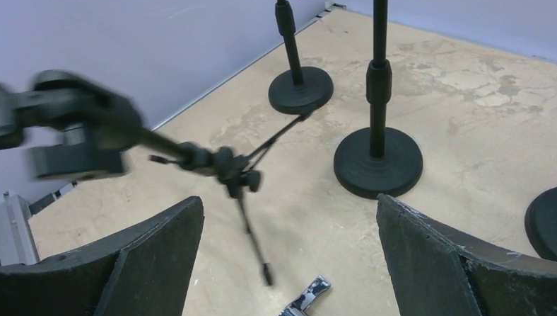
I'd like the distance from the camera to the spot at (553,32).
about 44.0 centimeters
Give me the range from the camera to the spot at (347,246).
about 33.1 centimeters
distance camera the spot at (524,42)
about 47.7 centimeters
